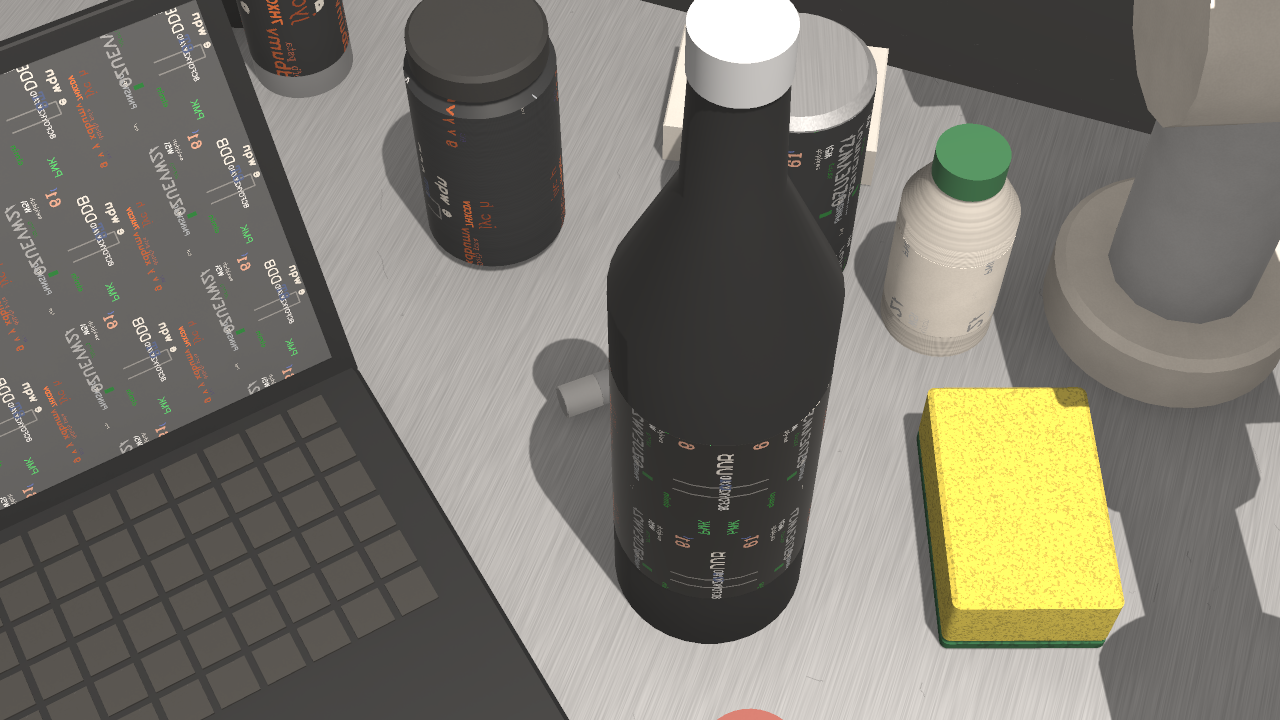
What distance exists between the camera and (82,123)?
2.073ft

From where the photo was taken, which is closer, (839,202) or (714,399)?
(714,399)

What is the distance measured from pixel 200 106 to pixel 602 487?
22.4 cm

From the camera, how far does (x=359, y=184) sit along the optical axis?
80.8cm

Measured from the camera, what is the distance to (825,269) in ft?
1.72

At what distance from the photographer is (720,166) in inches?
18.60

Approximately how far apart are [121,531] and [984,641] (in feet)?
1.14

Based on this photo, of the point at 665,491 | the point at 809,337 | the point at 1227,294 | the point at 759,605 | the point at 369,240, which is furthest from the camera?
the point at 369,240

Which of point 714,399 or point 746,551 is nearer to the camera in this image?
point 714,399

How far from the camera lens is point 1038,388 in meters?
0.70

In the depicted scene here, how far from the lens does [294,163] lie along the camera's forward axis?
816mm

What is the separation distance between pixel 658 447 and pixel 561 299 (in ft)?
0.72

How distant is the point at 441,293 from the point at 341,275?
48 millimetres

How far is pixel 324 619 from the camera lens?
0.67 meters

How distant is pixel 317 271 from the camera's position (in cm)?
70.6

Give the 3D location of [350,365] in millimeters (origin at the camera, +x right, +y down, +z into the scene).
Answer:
(-125, 2, 734)

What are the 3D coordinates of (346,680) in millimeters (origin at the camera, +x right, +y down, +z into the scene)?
(-113, 123, 652)

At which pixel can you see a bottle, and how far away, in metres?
[721, 346], 0.513 metres
